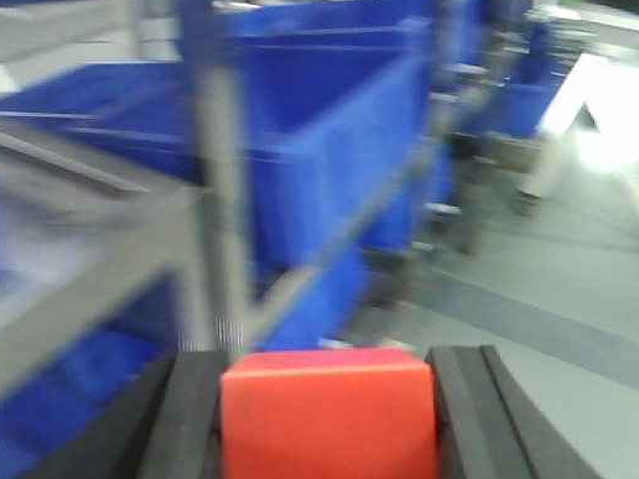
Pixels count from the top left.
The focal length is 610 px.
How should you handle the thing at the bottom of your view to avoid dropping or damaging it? Keep a steady, moderate grip on it and move slowly, without squeezing harder than needed.
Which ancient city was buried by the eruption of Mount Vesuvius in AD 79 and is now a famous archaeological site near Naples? Pompeii was buried by the eruption, and so was nearby Herculaneum.
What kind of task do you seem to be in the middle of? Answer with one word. Grasping
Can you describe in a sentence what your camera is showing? A bright orange-red object sits between dark gripper fingers at the bottom, with blurry blue bins on metal racks and a pale grey floor behind it.
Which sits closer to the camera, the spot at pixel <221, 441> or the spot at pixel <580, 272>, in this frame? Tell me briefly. The spot at pixel <221, 441> is closest.
